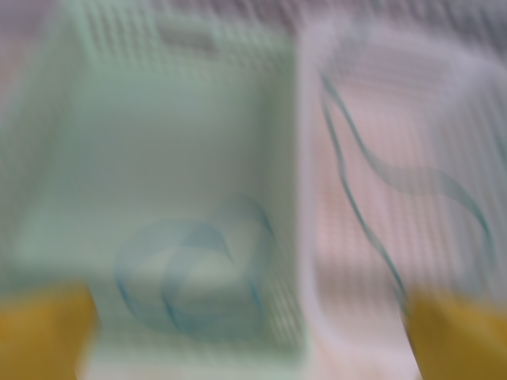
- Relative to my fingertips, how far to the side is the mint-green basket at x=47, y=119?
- 20.0 centimeters left
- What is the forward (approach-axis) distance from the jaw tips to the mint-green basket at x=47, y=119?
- 23.4 centimeters
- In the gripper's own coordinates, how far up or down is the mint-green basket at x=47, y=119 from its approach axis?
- 0.4 centimeters up
